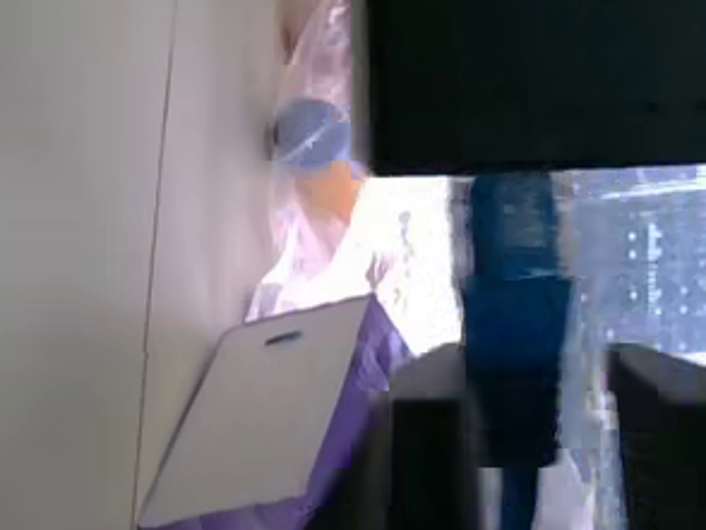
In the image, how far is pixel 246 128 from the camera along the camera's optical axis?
0.436m

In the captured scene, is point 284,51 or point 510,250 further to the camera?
point 284,51

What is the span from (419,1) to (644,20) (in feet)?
0.054

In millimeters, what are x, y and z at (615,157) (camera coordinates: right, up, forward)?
(20, 8, 72)

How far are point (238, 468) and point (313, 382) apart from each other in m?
0.038

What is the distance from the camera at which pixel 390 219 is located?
1.672ft

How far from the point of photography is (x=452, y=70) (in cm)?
7.2

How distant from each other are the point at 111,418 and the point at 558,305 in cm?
21.3

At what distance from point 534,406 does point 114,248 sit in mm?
224

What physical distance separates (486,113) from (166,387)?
0.861ft

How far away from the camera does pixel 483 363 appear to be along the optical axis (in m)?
0.090

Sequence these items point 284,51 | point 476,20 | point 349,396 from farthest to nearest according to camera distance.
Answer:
point 284,51 → point 349,396 → point 476,20

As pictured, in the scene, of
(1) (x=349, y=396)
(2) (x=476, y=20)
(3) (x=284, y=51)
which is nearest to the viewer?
(2) (x=476, y=20)

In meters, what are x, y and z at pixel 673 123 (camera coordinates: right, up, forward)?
(0.024, 0.011, 0.072)

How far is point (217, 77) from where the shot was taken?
0.405 m

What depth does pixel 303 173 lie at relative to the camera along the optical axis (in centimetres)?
43.9

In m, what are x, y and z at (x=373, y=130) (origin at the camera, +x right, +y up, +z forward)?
(0.002, 0.010, 0.073)

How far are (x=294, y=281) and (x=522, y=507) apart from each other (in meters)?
0.341

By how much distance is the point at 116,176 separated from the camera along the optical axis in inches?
11.99

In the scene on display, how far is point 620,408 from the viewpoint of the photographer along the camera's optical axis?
8.8cm

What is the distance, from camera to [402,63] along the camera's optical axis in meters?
0.072

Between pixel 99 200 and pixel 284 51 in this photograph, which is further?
pixel 284 51
